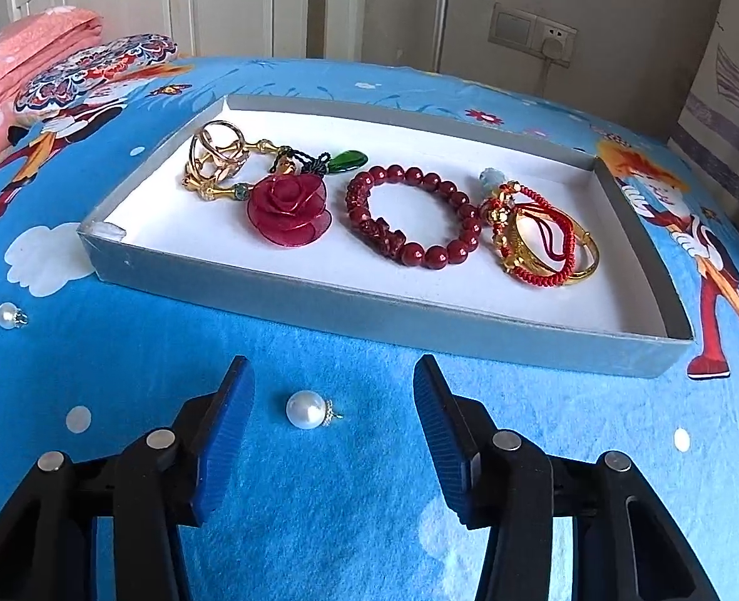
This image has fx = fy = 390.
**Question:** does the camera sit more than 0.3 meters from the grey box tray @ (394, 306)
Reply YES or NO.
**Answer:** NO

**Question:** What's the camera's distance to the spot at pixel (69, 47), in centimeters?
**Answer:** About 66.5 centimeters.

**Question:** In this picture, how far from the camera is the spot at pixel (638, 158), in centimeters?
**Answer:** I'd say 36.1 centimeters.

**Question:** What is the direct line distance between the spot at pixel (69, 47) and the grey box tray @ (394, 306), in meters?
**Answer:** approx 1.229 meters

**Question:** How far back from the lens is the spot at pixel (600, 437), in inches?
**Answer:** The depth is 5.5 inches.

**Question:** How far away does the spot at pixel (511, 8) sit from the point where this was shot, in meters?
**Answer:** Around 0.565 meters.

